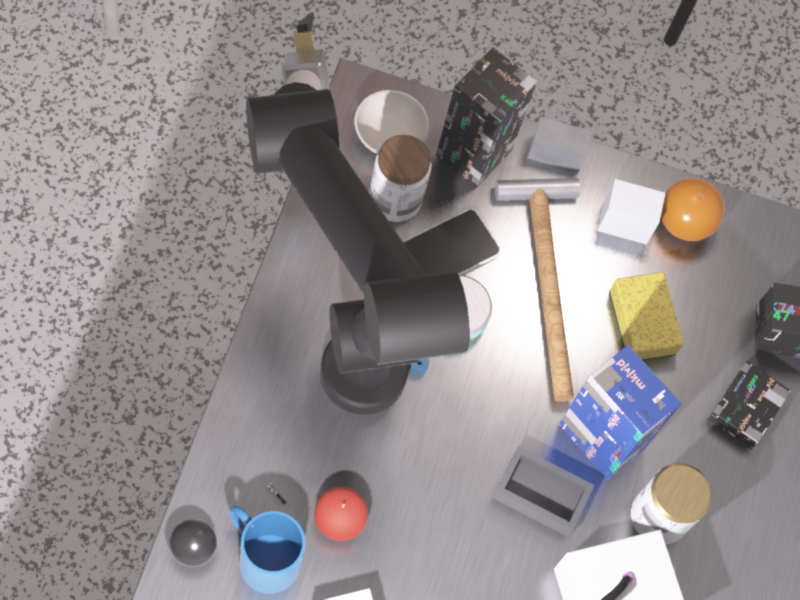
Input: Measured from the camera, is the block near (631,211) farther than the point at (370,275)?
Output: yep
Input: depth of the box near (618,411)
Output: 6.3 feet
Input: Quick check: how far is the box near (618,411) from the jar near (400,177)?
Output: 1.3 feet
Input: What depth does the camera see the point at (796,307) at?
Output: 6.9 feet
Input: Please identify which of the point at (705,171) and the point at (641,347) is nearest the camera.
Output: the point at (641,347)
